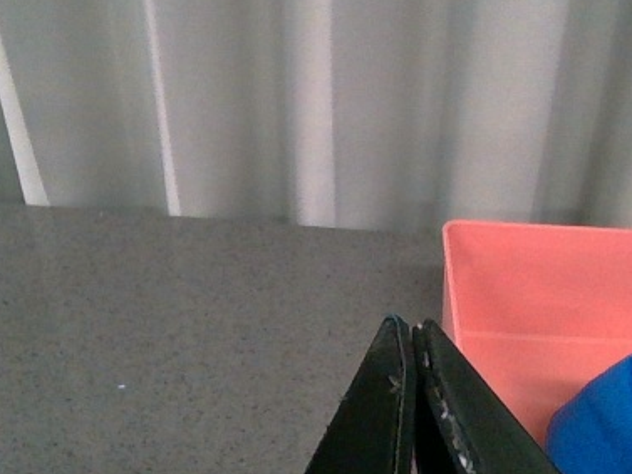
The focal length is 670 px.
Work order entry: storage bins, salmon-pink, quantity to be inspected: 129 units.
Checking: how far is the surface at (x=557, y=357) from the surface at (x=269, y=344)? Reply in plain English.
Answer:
The distance is about 0.225 meters.
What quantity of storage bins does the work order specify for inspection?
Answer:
The work order specifies 129 units for inspection.
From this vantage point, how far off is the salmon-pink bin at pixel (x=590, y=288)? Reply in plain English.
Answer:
0.513 meters.
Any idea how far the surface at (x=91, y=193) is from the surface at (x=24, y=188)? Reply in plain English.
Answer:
The distance is about 0.068 meters.
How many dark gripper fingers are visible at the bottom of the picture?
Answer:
Two fingers
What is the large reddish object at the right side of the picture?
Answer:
It is an open salmon-pink bin.
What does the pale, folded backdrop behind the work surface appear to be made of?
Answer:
Fabric
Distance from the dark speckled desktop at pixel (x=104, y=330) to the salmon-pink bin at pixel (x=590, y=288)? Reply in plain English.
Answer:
Around 0.389 meters, point to point.
